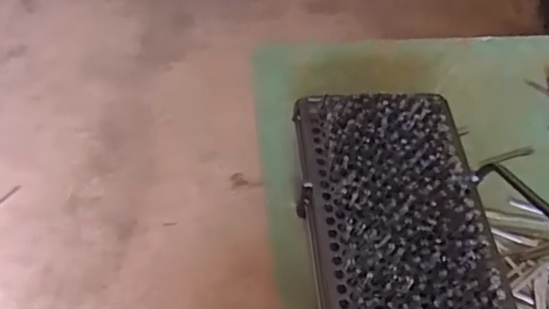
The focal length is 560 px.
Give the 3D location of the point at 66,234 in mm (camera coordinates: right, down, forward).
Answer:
(-423, 163, 1155)

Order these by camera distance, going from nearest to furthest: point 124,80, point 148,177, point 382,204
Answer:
1. point 382,204
2. point 148,177
3. point 124,80

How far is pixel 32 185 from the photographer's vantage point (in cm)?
127.6

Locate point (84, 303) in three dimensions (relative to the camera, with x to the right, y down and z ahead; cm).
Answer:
(-36.6, 28.5, 109.0)

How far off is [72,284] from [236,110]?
576 millimetres

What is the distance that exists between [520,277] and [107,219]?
0.876 metres

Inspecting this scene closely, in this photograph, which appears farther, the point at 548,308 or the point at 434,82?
the point at 434,82

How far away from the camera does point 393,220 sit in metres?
0.446

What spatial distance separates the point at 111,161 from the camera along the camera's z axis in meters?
1.315

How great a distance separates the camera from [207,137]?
1403 mm

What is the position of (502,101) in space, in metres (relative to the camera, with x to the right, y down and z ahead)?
(0.270, -0.062, 0.658)

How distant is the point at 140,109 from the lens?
1.469 m

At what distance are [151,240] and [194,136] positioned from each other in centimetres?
33.4

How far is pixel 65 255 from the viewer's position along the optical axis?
1.138m

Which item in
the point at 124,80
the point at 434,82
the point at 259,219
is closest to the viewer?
the point at 434,82

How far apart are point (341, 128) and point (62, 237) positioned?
0.832m

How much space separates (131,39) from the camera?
61.79 inches

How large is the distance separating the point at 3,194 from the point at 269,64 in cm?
87.1

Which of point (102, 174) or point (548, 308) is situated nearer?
point (548, 308)

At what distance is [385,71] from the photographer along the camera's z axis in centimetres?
64.8

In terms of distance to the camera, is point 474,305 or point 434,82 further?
point 434,82

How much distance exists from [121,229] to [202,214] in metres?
0.171

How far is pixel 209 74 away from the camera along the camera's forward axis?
59.89 inches
